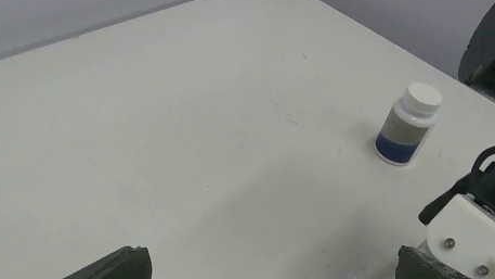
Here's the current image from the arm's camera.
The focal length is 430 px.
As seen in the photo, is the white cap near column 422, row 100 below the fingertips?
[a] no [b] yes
[a]
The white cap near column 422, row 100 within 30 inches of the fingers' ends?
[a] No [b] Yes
[b]
